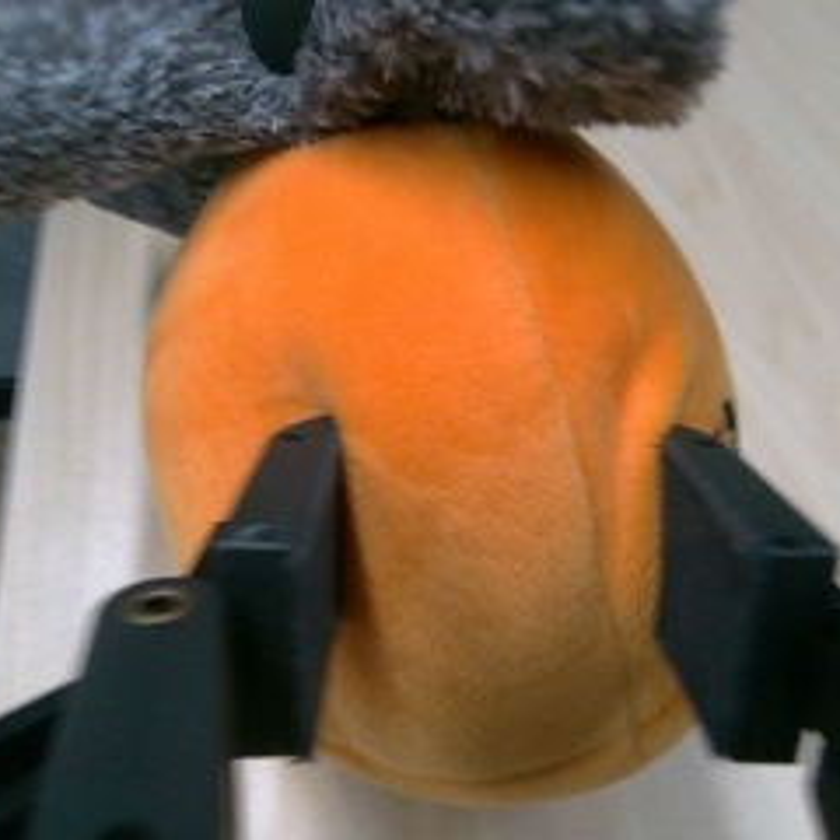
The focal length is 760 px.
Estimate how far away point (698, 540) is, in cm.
7.9
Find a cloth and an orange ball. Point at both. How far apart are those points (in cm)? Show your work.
Cloth: at (201, 68), depth: about 11.6 cm
Orange ball: at (463, 351), depth: about 8.6 cm
Gap across the image: about 6.0 cm
Depth gap = 11.6 - 8.6 = 3.0 cm
Straight-line distance = sqrt(gap across the image^2 + depth gap^2) = sqrt(6.0^2 + 3.0^2) = 6.7 cm
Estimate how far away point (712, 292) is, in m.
0.269
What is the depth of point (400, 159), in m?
0.093
